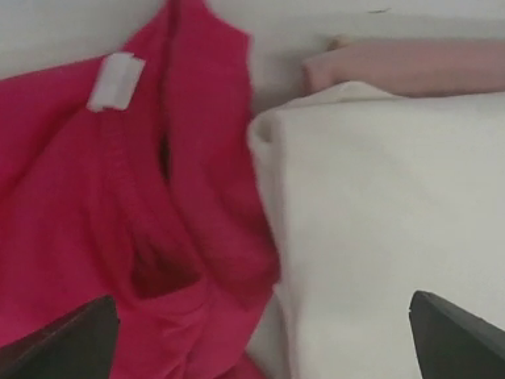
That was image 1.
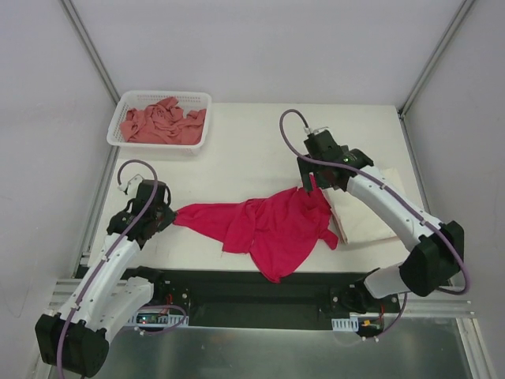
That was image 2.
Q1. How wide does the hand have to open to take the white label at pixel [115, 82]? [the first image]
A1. 1.9 cm

